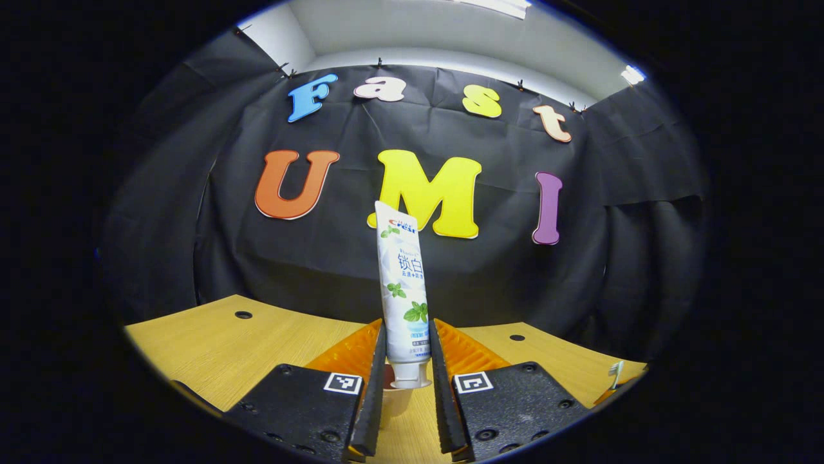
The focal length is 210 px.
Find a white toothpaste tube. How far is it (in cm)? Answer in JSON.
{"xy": [404, 307], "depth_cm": 13.0}
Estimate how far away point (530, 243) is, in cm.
63.2
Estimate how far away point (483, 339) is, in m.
0.494
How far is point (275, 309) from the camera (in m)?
0.493
